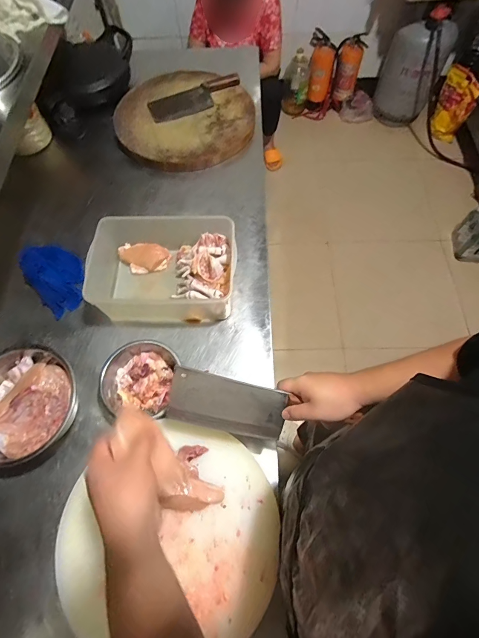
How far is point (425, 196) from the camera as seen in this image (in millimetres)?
1830

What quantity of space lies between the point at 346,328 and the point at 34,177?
142.6 cm

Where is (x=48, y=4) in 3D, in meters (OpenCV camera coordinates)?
(-0.440, -0.726, 0.779)

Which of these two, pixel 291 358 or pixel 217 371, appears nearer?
pixel 217 371

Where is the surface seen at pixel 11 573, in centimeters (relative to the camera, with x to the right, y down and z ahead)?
(-40.8, 45.5, 60.4)

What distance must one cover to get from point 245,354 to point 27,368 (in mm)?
445

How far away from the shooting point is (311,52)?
199.9cm

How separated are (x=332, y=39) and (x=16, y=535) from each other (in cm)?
260.8

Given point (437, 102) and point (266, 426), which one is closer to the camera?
point (266, 426)

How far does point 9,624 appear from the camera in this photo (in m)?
0.569

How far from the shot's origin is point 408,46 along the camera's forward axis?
70.90 inches

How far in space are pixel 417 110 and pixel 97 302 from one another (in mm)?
2230

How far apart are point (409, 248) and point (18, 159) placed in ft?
5.515

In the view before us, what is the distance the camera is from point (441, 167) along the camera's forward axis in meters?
1.980

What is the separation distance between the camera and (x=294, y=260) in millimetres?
1741

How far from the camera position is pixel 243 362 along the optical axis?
741 millimetres

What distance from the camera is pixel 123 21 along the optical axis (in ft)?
6.276

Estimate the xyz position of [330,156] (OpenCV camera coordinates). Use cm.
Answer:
(54.0, -96.0, 199.7)

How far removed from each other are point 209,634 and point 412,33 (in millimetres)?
2477

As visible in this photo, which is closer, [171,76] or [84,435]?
[84,435]

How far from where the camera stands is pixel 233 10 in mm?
1570

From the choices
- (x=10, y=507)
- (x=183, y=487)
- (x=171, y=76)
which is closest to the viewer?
(x=183, y=487)

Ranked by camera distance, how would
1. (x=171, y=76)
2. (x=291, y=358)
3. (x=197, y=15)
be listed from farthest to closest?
(x=197, y=15), (x=291, y=358), (x=171, y=76)
